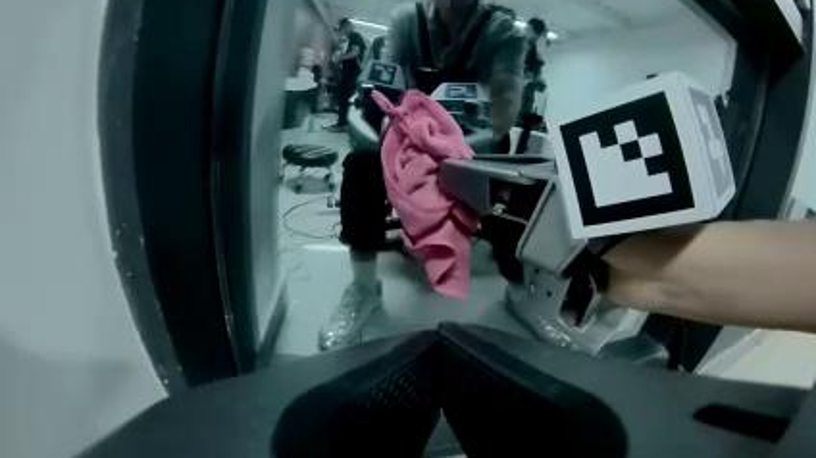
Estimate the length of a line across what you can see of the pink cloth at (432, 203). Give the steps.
Physical size ≈ 17.5 cm
Edges: (419, 91), (443, 292)
Size in pixels = sqrt((443 - 419)^2 + (292 - 91)^2) = 202 px
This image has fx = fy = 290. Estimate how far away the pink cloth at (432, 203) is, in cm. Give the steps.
Distance = focal length * physical size / size in pixels = 290 * 17.5 / 202 = 25.1 cm
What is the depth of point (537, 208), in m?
0.160
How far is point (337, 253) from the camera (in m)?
1.030
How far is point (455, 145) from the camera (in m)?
0.253
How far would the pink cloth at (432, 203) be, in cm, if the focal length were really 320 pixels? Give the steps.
Distance = focal length * physical size / size in pixels = 320 * 17.5 / 202 = 27.7 cm
